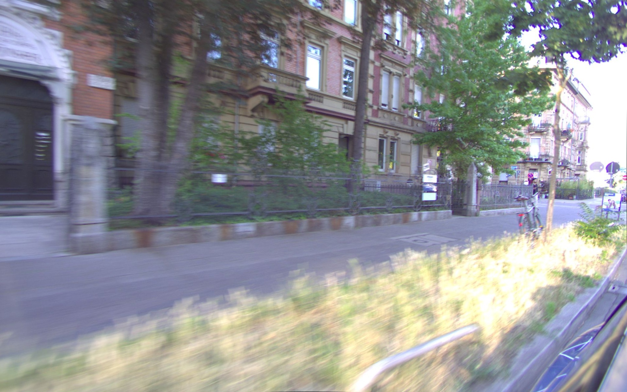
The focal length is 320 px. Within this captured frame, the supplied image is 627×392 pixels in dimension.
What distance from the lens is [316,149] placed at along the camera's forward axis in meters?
10.1

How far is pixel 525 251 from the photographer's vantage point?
19.6ft

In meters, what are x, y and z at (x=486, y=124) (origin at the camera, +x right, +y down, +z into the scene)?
(8.73, -3.21, 16.01)

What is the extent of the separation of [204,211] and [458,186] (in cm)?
1175

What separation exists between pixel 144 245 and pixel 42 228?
2.76m

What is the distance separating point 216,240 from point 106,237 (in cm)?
172

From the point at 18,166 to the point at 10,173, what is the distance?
0.73 ft

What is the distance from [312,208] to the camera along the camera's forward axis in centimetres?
761

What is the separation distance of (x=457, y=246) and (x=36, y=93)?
10768 mm

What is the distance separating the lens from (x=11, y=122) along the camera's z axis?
8.07 meters

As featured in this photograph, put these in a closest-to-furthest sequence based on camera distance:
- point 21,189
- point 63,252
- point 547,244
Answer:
point 63,252, point 547,244, point 21,189

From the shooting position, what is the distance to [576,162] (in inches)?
2027

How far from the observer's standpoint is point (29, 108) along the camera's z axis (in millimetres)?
8216

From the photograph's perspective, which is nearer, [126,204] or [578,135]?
[126,204]

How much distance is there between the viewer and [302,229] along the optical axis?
7332 millimetres

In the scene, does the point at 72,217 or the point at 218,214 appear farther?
the point at 218,214

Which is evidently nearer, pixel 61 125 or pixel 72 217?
pixel 72 217

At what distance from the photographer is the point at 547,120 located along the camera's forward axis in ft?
131

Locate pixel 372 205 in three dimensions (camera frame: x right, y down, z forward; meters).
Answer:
(1.74, 0.35, 8.99)

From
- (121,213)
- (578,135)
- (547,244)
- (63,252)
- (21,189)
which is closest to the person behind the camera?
(63,252)

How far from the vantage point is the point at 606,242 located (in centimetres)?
752

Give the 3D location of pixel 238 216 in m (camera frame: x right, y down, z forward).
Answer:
(-1.42, 0.47, 6.51)

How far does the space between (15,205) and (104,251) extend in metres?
5.12
